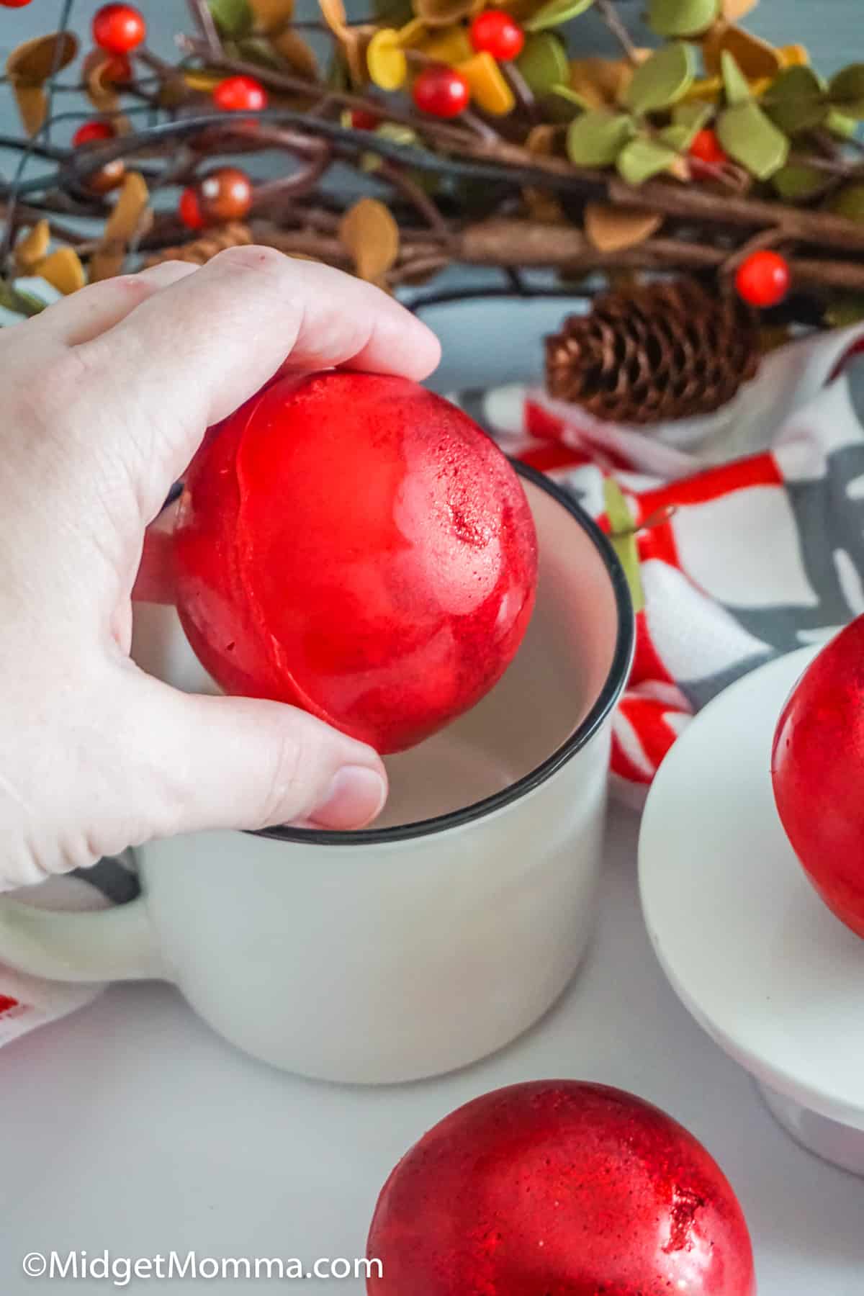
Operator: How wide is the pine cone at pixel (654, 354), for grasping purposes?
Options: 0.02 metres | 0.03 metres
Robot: 0.03 metres
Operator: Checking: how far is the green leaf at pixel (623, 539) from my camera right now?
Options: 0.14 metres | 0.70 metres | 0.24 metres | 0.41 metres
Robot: 0.41 metres
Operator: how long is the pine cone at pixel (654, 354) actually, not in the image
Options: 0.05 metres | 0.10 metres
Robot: 0.05 metres
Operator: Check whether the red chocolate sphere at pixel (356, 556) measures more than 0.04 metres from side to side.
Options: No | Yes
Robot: Yes
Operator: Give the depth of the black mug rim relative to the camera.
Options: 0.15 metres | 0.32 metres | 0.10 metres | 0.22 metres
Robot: 0.32 metres
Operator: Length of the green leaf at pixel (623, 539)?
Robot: 0.03 metres
